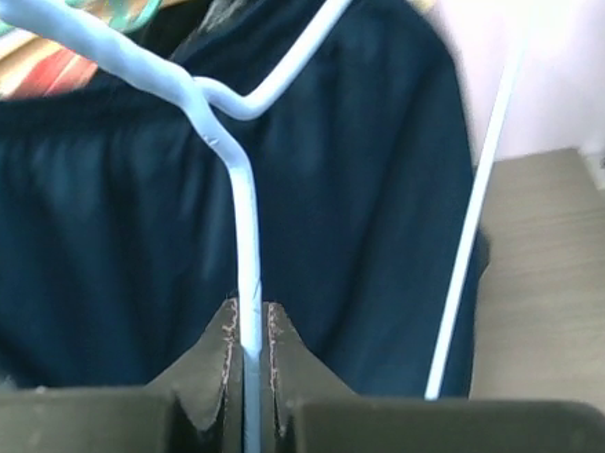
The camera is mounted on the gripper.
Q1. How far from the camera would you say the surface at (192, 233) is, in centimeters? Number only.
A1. 35.4

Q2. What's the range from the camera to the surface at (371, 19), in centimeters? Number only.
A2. 31.5

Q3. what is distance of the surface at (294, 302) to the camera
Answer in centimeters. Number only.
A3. 41.6

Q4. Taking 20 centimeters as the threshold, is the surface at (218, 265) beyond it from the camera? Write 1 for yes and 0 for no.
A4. 1

